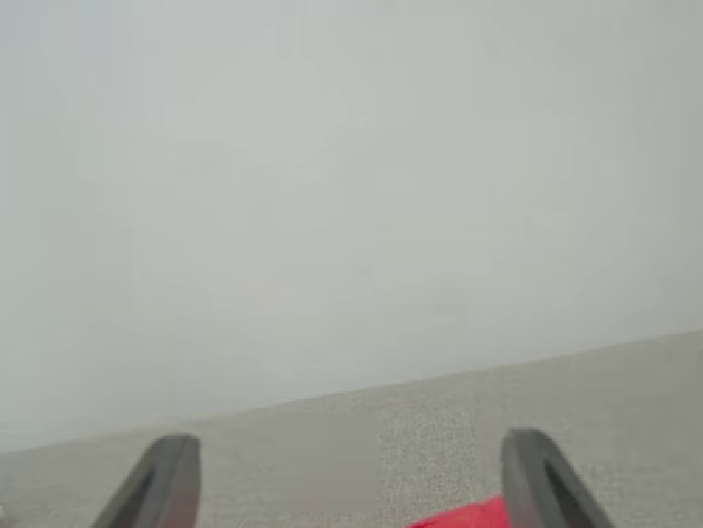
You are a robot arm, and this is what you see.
Prompt: Between pixel 438,367 and pixel 334,272, how far is it? (Unit: mm)
Response: Measured point to point, pixel 334,272 and pixel 438,367 are 121 millimeters apart.

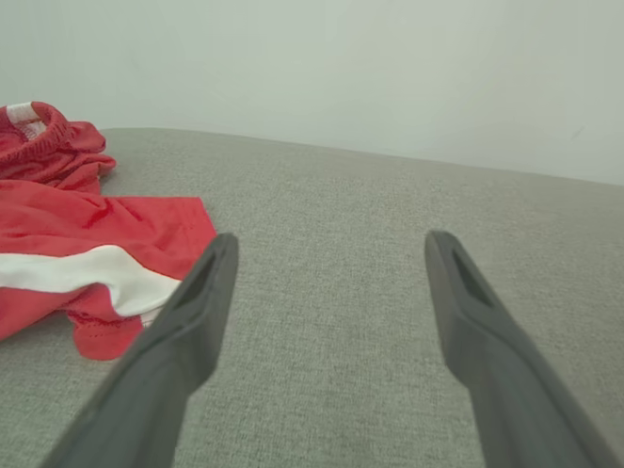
Prompt: Between pixel 360,16 and pixel 151,177, how far is it? (Unit: mm)
Response: Measured point to point, pixel 151,177 and pixel 360,16 are 335 millimeters apart.

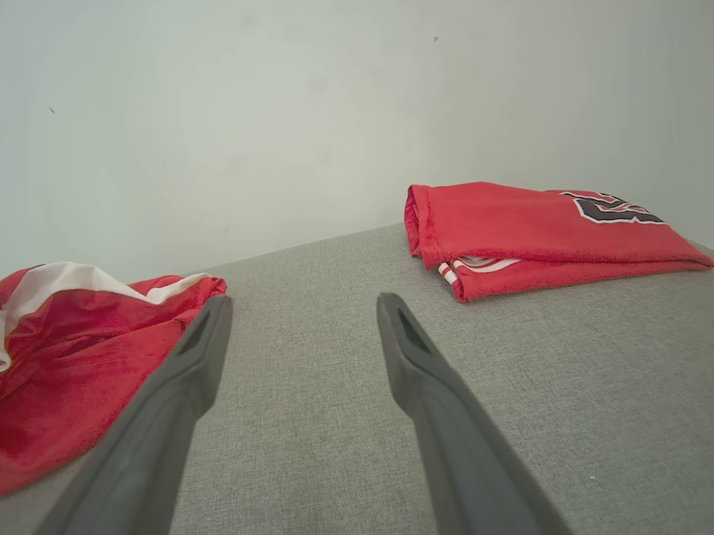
Prompt: Between pixel 94,200 and pixel 588,93, how far is it? (Unit: mm)
Response: Measured point to point, pixel 588,93 and pixel 94,200 are 811 millimeters apart.

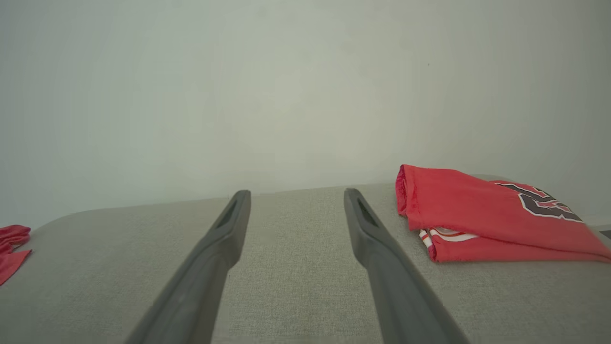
Prompt: Between pixel 293,102 and pixel 413,77, how far is it? (Unit: mm)
Response: Measured point to point, pixel 413,77 and pixel 293,102 are 274 millimeters apart.

